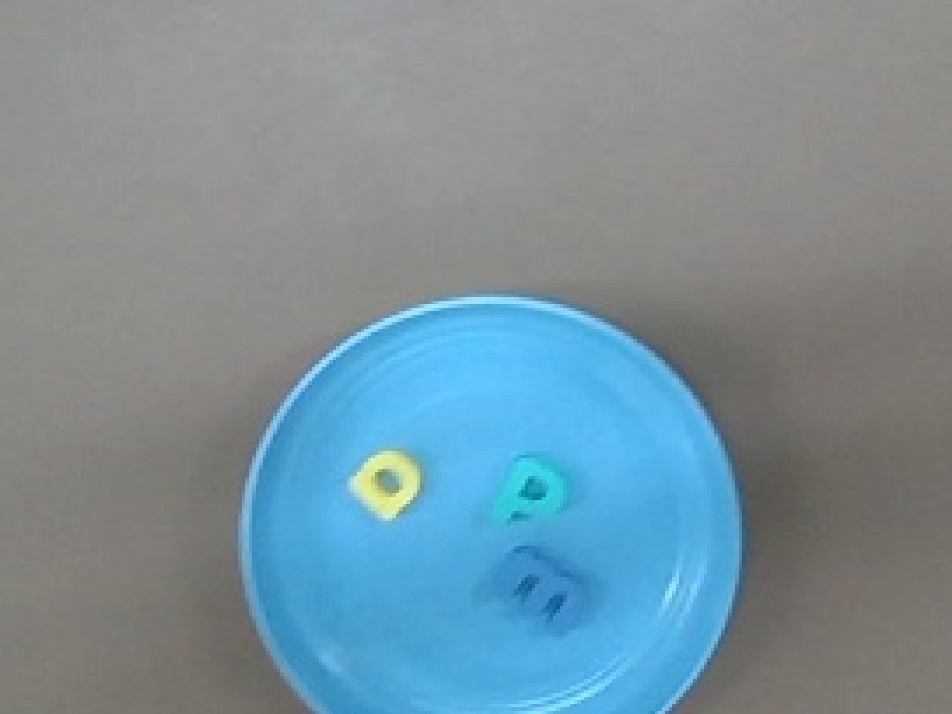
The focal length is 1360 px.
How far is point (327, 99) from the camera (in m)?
0.55
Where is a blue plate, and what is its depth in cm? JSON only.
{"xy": [491, 631], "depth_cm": 55.9}
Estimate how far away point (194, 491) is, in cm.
56.1
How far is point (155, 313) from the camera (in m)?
0.55
